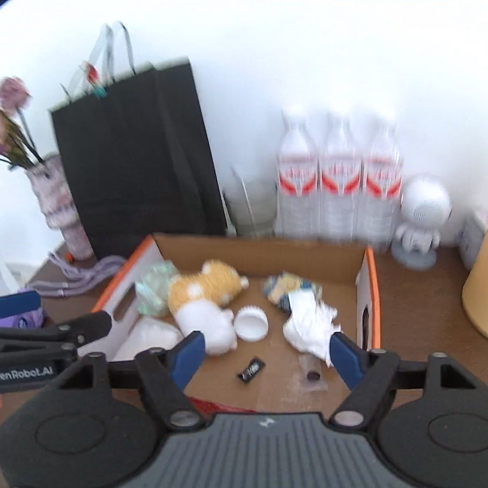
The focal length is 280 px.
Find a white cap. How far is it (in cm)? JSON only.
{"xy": [251, 323], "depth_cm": 32.7}
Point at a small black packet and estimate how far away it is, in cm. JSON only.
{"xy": [251, 370], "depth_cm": 29.8}
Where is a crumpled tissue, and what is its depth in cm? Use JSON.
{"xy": [309, 323], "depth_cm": 30.4}
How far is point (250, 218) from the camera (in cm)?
43.4
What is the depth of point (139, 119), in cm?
29.7
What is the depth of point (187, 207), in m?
0.376
